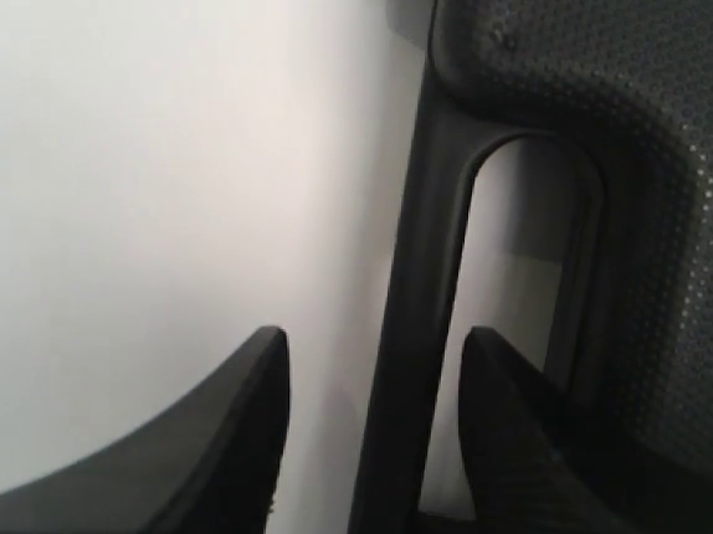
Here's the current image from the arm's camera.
<question>What's the length of the vector from the point at column 495, row 231 to the point at column 104, row 424, in cm? A rough figure will do. Leave out the unit.</question>
<answer>12</answer>
<question>Please report the distance between the lens and the point at column 411, row 390. Measure in cm. A rough figure will do. Leave out the unit.</question>
<answer>13</answer>
<question>Give the 3D distance separating the point at column 122, row 4 and the point at column 707, row 88. Measure in cm. A rough figure will do. Leave out the unit.</question>
<answer>14</answer>
<question>Tell me the distance between the camera and the point at column 104, row 424. Measure in cm. A rough figure will do. Leave out the unit.</question>
<answer>18</answer>
<question>Is the point at column 122, row 4 nearer than 9 cm to the camera or not?</question>
<answer>No</answer>
